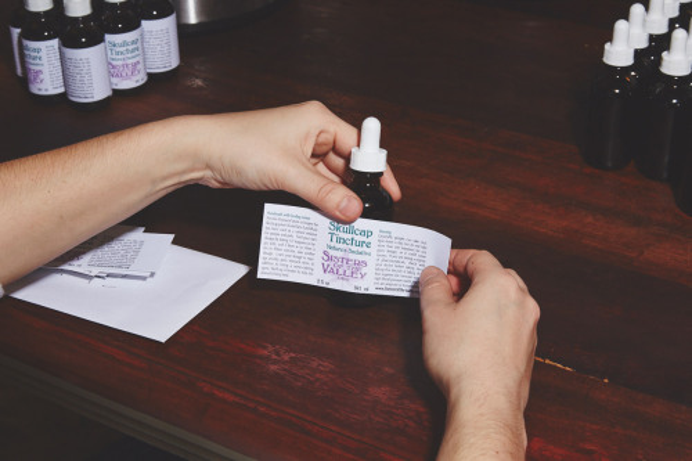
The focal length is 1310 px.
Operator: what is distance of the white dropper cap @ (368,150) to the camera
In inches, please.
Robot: 29.8
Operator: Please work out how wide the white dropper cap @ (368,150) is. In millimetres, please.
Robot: 19
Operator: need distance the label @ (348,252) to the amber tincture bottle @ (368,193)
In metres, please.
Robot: 0.039
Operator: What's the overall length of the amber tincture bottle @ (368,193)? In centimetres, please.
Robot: 11.2
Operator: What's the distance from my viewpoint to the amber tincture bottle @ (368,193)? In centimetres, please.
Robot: 77.9
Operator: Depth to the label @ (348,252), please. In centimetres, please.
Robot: 76.8
